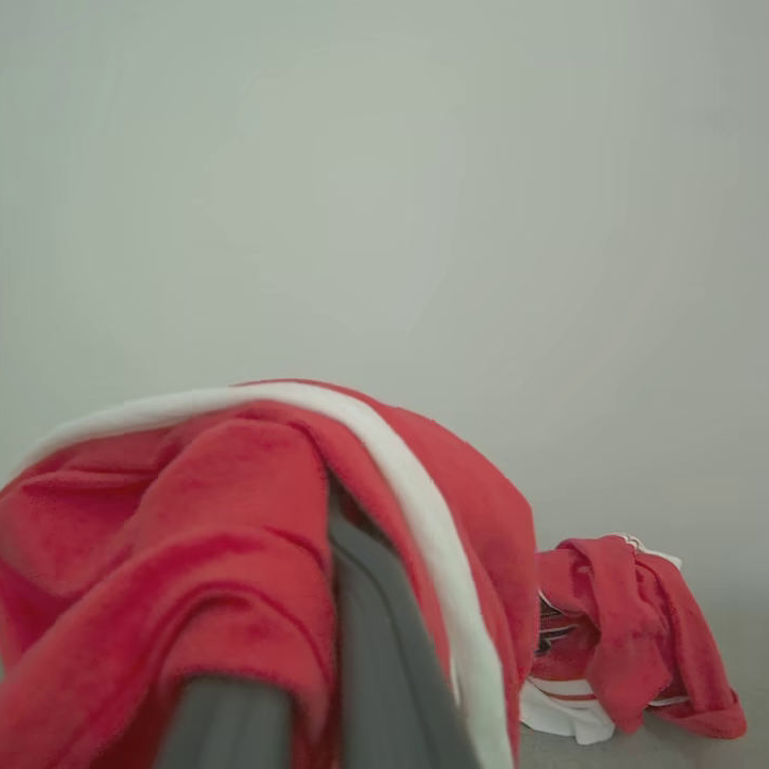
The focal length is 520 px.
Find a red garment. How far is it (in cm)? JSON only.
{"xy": [640, 647], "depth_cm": 30.0}
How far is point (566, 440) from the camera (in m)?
0.707
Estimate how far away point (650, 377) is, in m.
0.682
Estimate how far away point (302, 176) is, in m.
0.596
